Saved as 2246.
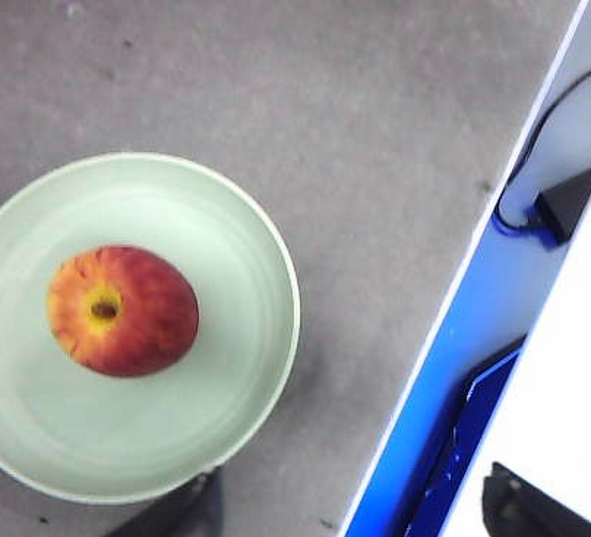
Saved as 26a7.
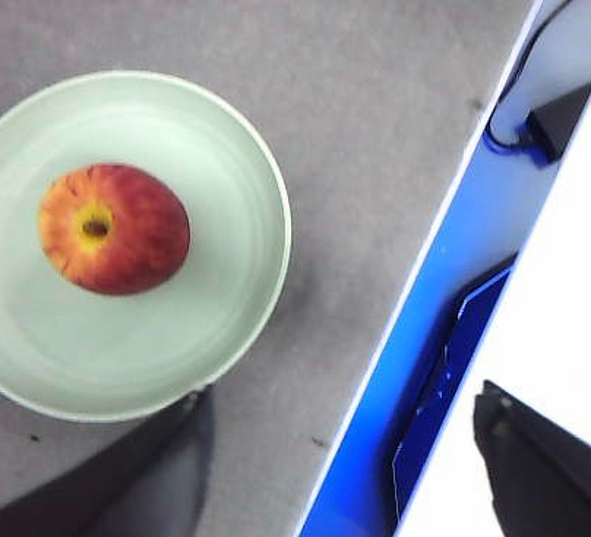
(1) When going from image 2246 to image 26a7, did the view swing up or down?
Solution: Down.
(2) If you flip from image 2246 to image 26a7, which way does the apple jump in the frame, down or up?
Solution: Up.
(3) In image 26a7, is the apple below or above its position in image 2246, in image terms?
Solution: Above.
